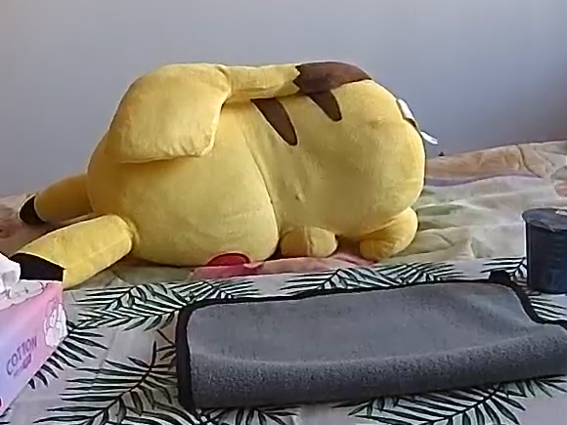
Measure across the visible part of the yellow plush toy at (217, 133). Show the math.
Actual size ≈ 21.3 cm
Opposite edges: (212, 64), (228, 253)
Size in pixels = √((228 - 212)² + (253 - 64)²) = 190 px
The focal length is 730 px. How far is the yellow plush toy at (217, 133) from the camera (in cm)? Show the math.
Distance = focal length · actual size / size in pixels = 730 · 21.3 / 190 = 81.8 cm
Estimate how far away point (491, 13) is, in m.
1.725
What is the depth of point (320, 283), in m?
0.682
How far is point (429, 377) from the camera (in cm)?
48.3
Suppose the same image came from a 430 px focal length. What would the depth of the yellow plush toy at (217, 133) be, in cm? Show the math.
Distance = focal length · actual size / size in pixels = 430 · 21.3 / 190 = 48.2 cm
